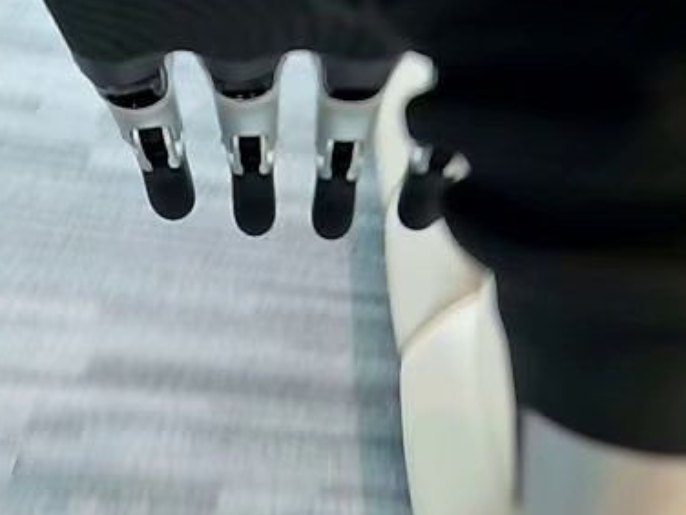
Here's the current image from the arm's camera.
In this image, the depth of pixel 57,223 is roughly 0.660 m.
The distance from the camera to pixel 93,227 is 0.668 m.
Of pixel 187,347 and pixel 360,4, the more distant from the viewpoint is pixel 187,347.
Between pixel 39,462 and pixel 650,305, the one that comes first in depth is pixel 650,305.
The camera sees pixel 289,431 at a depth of 0.576 m.
